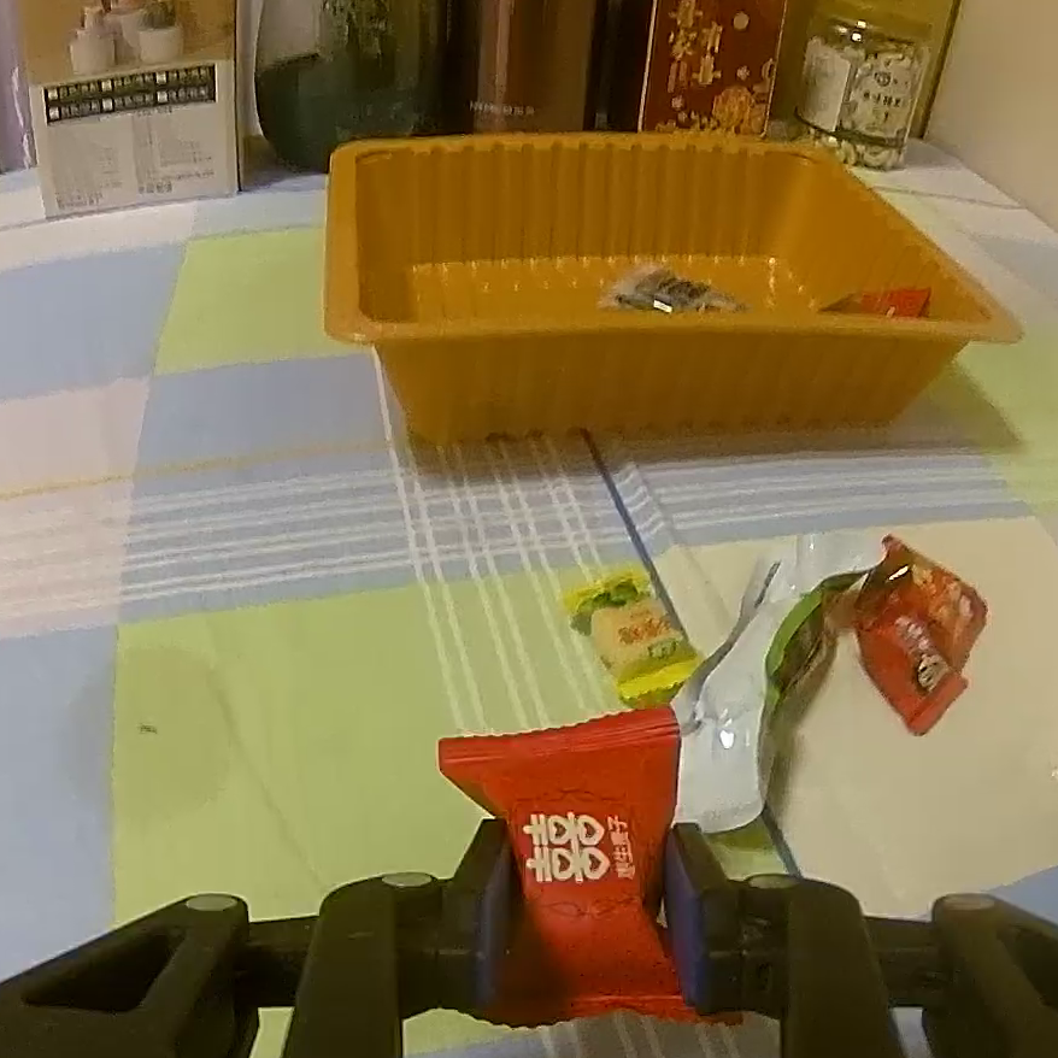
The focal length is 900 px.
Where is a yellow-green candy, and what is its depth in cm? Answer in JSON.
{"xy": [632, 639], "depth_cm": 26.7}
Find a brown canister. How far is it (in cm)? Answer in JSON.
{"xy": [529, 18], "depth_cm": 48.7}
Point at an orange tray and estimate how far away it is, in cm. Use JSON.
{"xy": [680, 392], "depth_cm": 33.3}
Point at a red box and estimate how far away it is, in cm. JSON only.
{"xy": [710, 42], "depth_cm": 53.6}
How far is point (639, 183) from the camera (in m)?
0.438
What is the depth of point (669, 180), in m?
0.440
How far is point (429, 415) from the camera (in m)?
0.320
